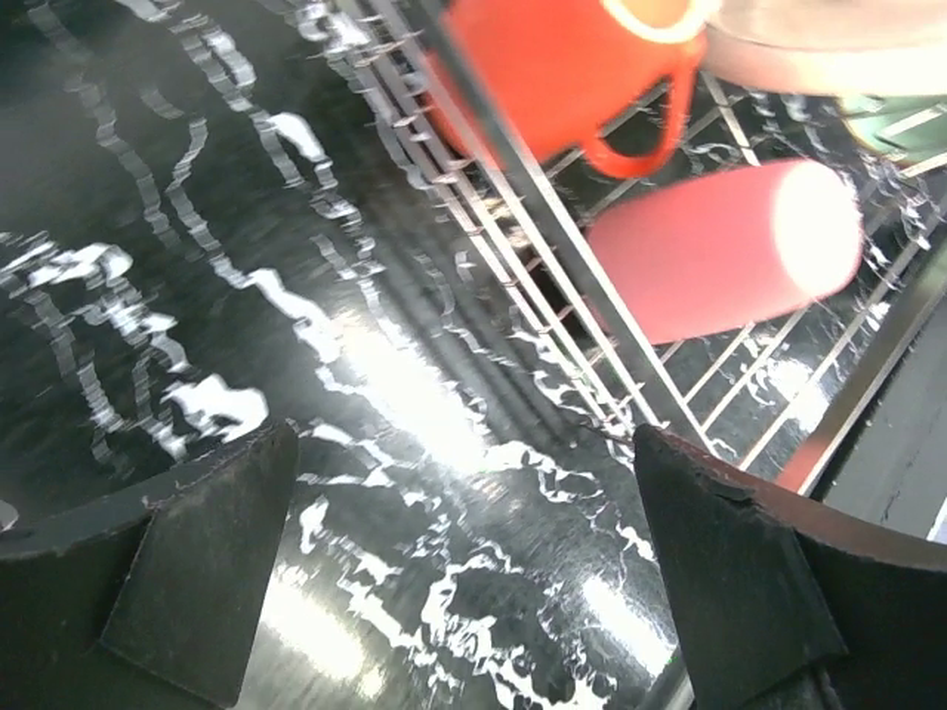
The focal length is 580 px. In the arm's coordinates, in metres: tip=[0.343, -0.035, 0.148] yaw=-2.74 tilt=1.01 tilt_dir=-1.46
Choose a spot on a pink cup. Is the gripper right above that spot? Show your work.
Pink cup: pixel (718, 252)
Spot straight below the gripper: (348, 420)
Error right in the image ~ 0.121 m
Error up in the image ~ 0.071 m
Image right, in the arm's axes = (cos(yaw), sin(yaw)) = (cos(-2.74), sin(-2.74)) = (-0.920, -0.391)
Image up, in the arm's axes = (-sin(yaw), cos(yaw)) = (0.391, -0.920)
Move = error right * image right + error up * image up = 0.121 * (-0.920, -0.391) + 0.071 * (0.391, -0.920) = (-0.084, -0.113) m
Target = tip + move = (0.343, -0.035) + (-0.084, -0.113) = (0.259, -0.148) m
Length of the move = sqrt((-0.084)**2 + (-0.113)**2) = 0.141 m
Lined up (within 0.02 m)? 0.141 >= 0.02, so no
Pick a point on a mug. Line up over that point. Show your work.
Mug: pixel (560, 65)
Spot straight below the gripper: (348, 420)
Error right in the image ~ 0.049 m
Error up in the image ~ 0.133 m
Image right, in the arm's axes = (cos(yaw), sin(yaw)) = (cos(-2.74), sin(-2.74)) = (-0.920, -0.391)
Image up, in the arm's axes = (-sin(yaw), cos(yaw)) = (0.391, -0.920)
Move = error right * image right + error up * image up = 0.049 * (-0.920, -0.391) + 0.133 * (0.391, -0.920) = (0.007, -0.142) m
Target = tip + move = (0.343, -0.035) + (0.007, -0.142) = (0.350, -0.177) m
Length of the move = sqrt(0.007**2 + (-0.142)**2) = 0.142 m
Lined up to begin with (within 0.02 m)? 0.142 >= 0.02, so no
